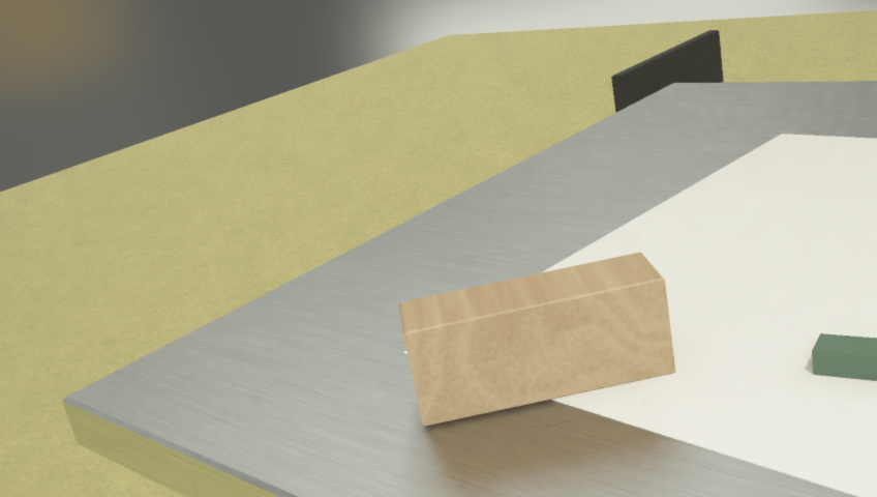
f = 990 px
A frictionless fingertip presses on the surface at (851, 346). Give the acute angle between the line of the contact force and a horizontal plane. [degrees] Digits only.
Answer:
90
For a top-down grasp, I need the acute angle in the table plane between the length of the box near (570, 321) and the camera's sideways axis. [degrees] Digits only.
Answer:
5
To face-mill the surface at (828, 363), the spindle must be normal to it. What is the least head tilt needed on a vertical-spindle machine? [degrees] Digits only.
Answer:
90
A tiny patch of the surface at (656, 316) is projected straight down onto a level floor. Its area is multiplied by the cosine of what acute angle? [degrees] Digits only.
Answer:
90
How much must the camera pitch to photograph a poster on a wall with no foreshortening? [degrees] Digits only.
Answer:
20
